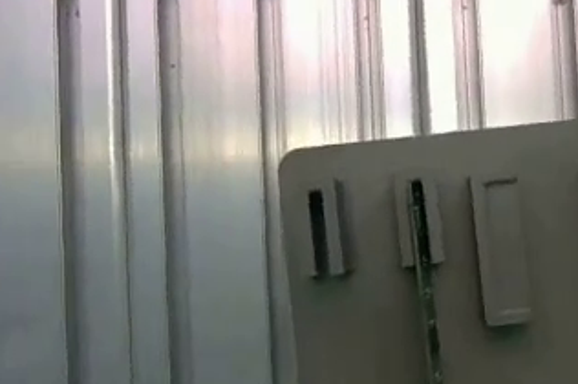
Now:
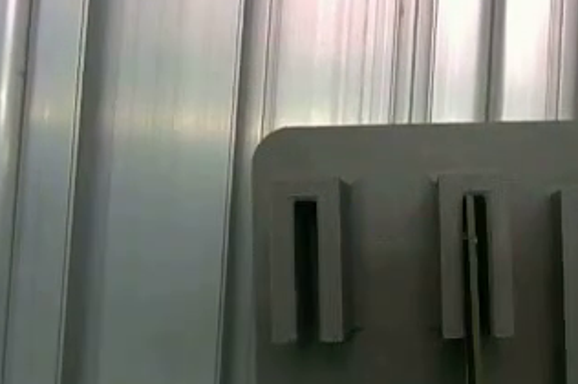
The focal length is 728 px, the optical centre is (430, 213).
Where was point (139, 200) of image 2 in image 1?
[206, 204]
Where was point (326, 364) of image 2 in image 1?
[335, 294]
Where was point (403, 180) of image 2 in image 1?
[371, 174]
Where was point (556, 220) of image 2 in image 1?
[469, 193]
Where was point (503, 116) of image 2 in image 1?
[432, 127]
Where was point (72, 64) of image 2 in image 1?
[153, 123]
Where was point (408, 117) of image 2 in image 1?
[372, 135]
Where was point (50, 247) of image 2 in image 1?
[151, 240]
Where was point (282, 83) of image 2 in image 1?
[289, 121]
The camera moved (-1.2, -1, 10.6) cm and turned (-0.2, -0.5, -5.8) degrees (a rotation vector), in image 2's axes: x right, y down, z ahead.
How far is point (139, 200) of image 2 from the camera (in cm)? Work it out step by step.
Match in image 1: (206, 204)
Lens distortion: small
Corrected for the turn = (206, 204) rotated by (0.2, 0.5, 5.8) degrees = (215, 179)
Parallax in x = 215 − 139 = 76 px
Pixels from centre = 215 − 430 = -215 px
Depth = (focal length × move right − pixels from centre × move ahead) / parallax = (728 × (-1.2) − (-215) × 10.6) / 76 = (-873.6 − (-2279)) / 76 = 1405.4 / 76 = 18.5 cm
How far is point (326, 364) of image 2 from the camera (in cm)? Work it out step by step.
Match in image 1: (335, 294)
Lens distortion: small
Corrected for the turn = (335, 294) rotated by (0.2, 0.5, 5.8) degrees = (334, 282)
Parallax in y = 282 − 364 = -82 px
Pixels from centre = 282 − 213 = 69 px
Depth = (focal length × move down − pixels from centre × move ahead) / parallax = (728 × (-1) − 69 × 10.6) / (-82) = (-728 − 731.4) / (-82) = -1459.4 / (-82) = 17.8 cm
